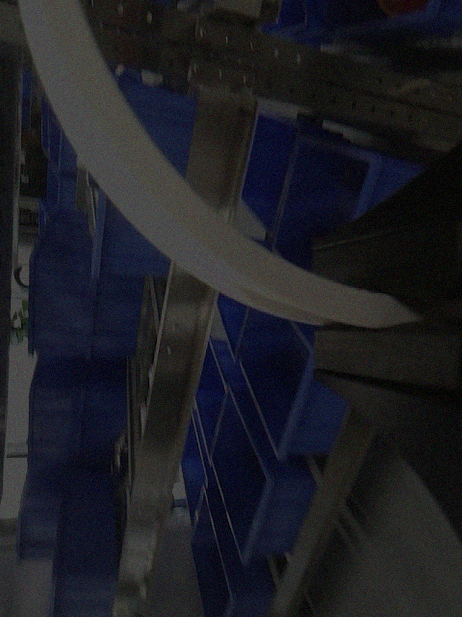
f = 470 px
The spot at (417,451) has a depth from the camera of 71 millimeters.
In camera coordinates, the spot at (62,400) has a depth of 1320 millimeters.
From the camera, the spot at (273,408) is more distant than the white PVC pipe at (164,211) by 1625 millimeters.
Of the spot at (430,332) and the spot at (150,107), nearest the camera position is the spot at (430,332).
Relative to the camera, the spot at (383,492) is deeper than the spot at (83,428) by 566 millimeters.
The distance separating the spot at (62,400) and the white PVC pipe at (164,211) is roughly 1330 millimeters.
